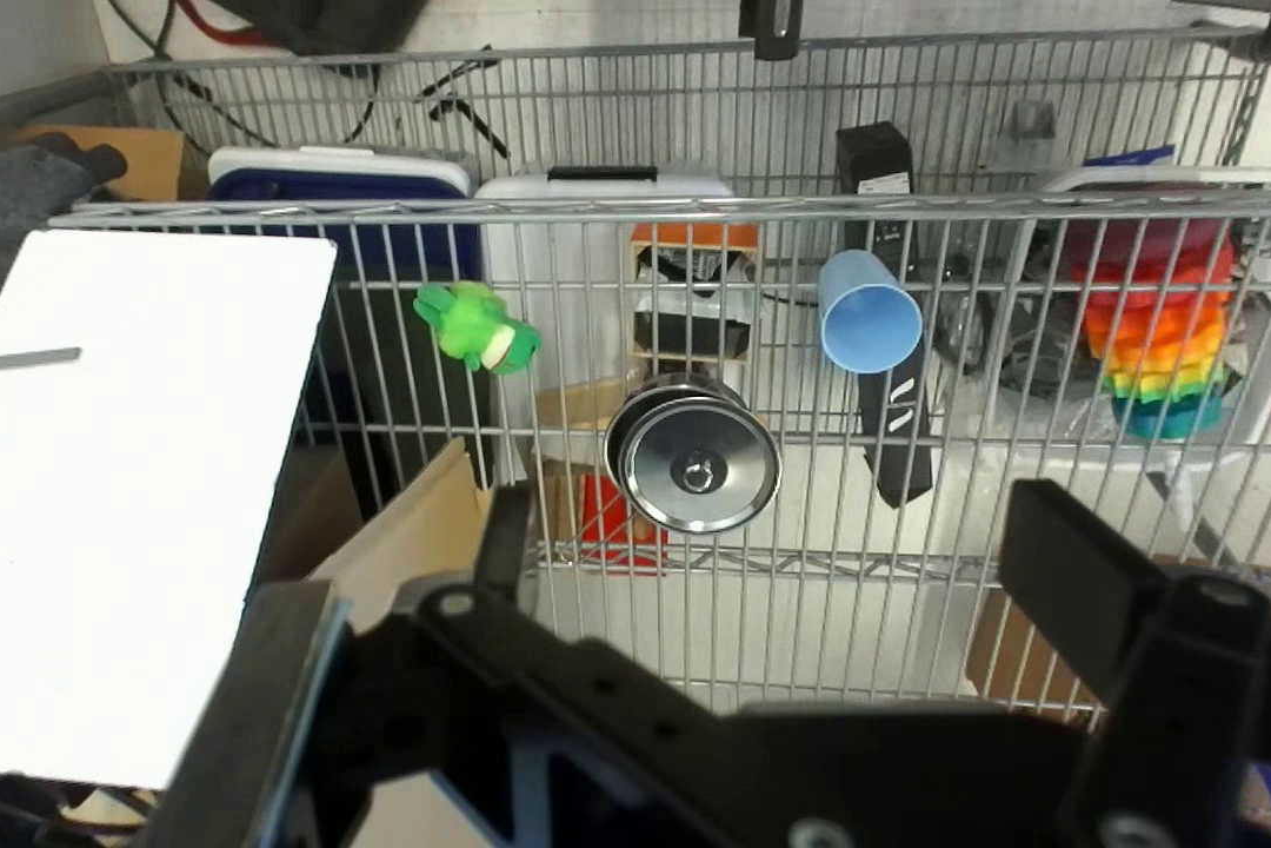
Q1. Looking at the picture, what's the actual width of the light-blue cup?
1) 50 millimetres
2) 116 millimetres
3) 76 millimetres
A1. 1)

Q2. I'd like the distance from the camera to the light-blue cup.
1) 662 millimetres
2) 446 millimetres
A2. 2)

